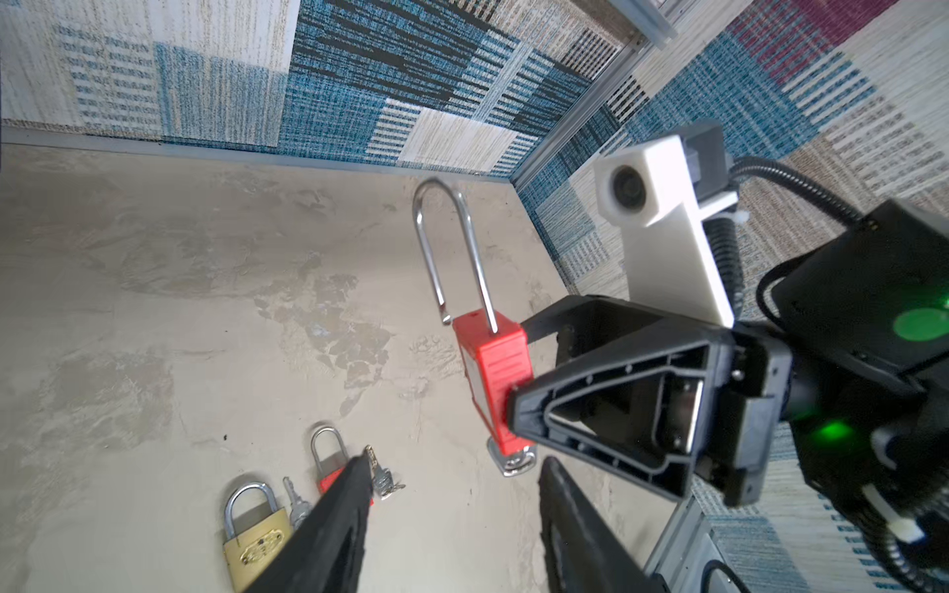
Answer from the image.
> Asked to hand over the left-hand one of the two as seen in the picture, which would you give, the brass padlock @ (252, 548) or the small red padlock @ (492, 338)?
The brass padlock.
> Which way does the small red padlock @ (492, 338) slide in the picture if it's pulled away from the brass padlock @ (252, 548), right or left?
Right.
> In the OpenGL convention, where the camera looks down the negative z axis, which object has the more negative z value, the small red padlock @ (492, 338) or the brass padlock @ (252, 548)?
The brass padlock.
